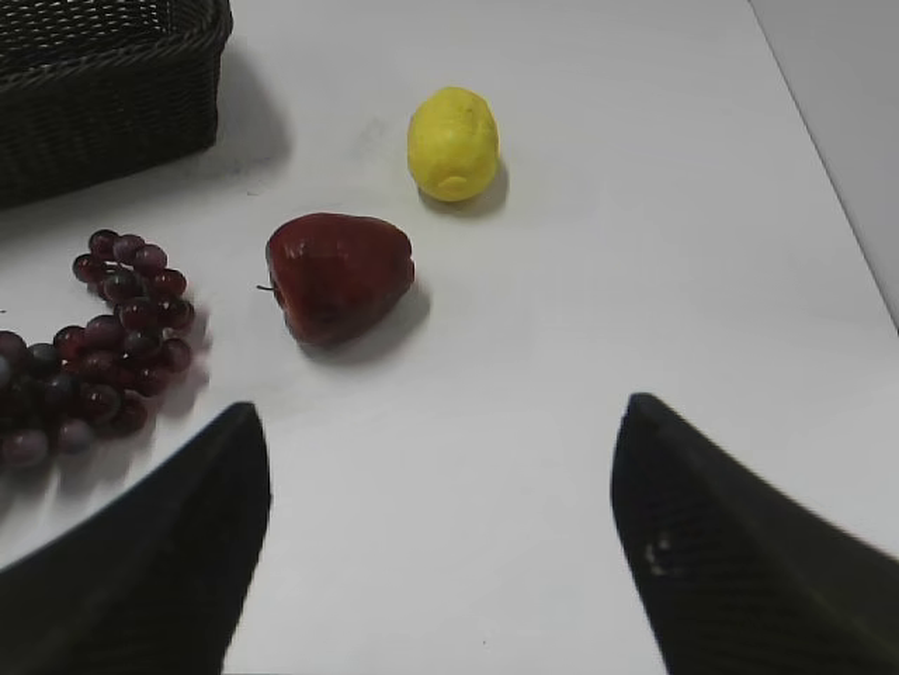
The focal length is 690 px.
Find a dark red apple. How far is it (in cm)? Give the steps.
Pixel: (339, 276)
Opposite edges: (319, 213), (367, 329)
Size in pixels = √((367 − 319)² + (329 − 213)²) = 126 px
Actual size ≈ 6.9 cm
Depth = focal length × actual size ÷ size in pixels = 690 × 6.9 ÷ 126 = 37.8 cm
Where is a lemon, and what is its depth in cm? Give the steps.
Pixel: (453, 145)
Opposite edges: (453, 87), (453, 203)
Size in pixels = 203 − 87 = 116 px
Actual size ≈ 7.5 cm
Depth = focal length × actual size ÷ size in pixels = 690 × 7.5 ÷ 116 = 44.6 cm
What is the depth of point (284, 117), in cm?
51.7
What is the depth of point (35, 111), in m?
0.395
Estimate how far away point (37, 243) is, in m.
0.440
